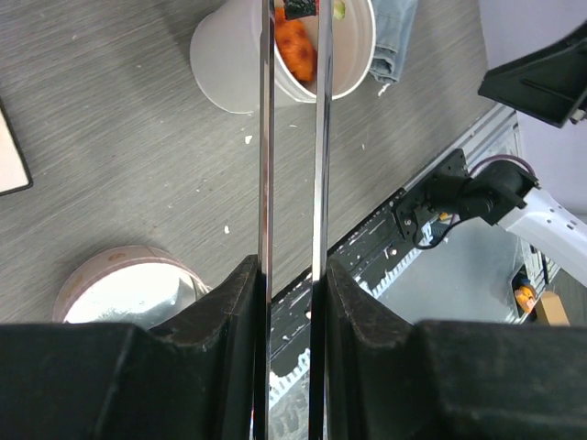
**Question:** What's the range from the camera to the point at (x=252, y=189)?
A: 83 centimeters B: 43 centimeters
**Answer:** B

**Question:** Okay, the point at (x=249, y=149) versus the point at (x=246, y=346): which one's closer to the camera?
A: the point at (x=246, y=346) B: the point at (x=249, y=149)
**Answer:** A

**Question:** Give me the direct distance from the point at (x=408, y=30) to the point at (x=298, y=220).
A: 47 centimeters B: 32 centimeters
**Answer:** B

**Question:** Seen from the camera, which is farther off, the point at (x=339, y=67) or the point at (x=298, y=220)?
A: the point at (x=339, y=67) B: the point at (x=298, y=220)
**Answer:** B

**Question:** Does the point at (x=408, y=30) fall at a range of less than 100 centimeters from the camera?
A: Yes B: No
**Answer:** A

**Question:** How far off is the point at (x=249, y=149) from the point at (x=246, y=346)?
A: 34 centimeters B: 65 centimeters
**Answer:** A

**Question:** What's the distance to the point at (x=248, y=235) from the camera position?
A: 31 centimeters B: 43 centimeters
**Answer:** B

